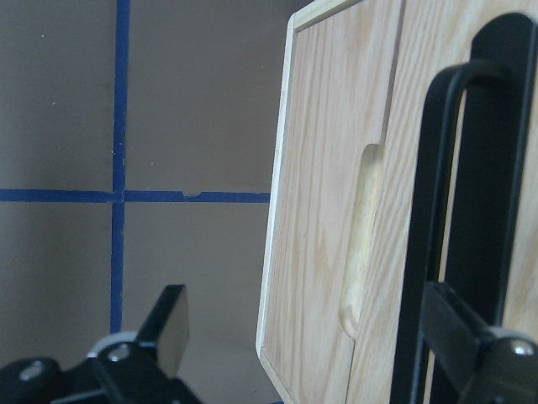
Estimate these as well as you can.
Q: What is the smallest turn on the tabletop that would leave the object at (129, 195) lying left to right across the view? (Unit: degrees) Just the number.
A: 5
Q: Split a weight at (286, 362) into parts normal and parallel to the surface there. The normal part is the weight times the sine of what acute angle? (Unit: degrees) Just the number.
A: 1
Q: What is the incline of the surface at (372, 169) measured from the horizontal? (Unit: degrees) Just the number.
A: 69
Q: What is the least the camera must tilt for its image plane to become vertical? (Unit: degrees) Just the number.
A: 67
